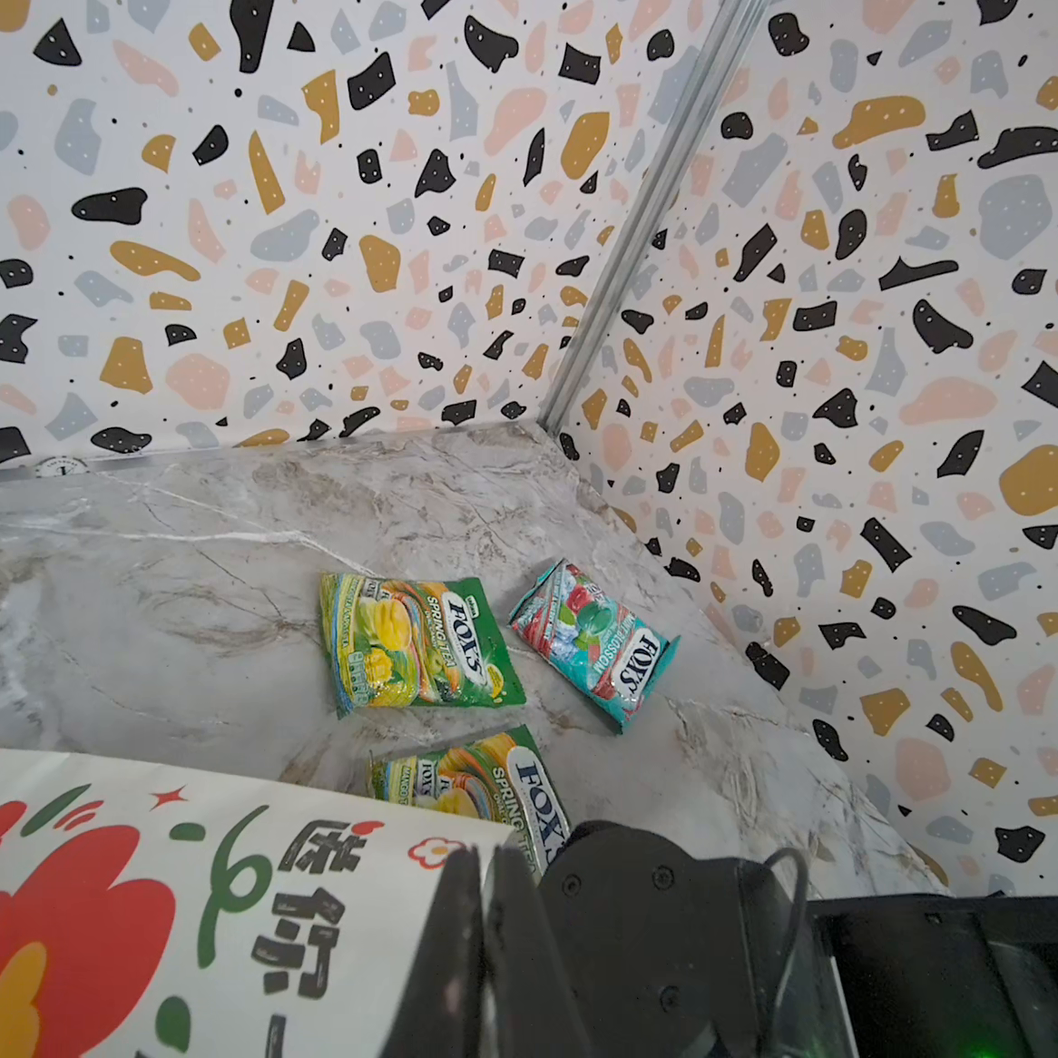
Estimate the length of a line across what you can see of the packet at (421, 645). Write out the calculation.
Physical size ≈ 11.1 cm
Opposite edges: (418, 581), (425, 704)
Size in the image = √((425 - 418)² + (704 - 581)²) = 123 px
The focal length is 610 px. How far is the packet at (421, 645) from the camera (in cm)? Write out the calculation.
Distance = focal length · physical size / size in the image = 610 · 11.1 / 123 = 55.0 cm
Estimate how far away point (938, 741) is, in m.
0.63
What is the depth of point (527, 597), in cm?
60.1
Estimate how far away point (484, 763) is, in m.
0.46
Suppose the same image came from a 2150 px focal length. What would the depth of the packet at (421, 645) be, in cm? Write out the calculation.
Distance = focal length · physical size / size in the image = 2150 · 11.1 / 123 = 194.0 cm
